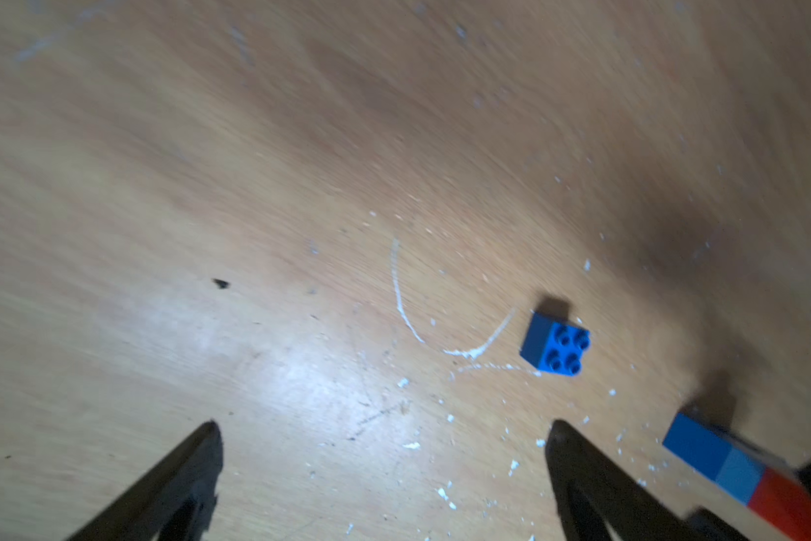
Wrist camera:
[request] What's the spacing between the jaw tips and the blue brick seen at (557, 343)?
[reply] 6.7 inches
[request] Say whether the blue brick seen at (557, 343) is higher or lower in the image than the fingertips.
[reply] higher
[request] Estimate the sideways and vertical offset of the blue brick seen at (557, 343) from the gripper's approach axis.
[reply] right by 4.7 inches / down by 2.4 inches
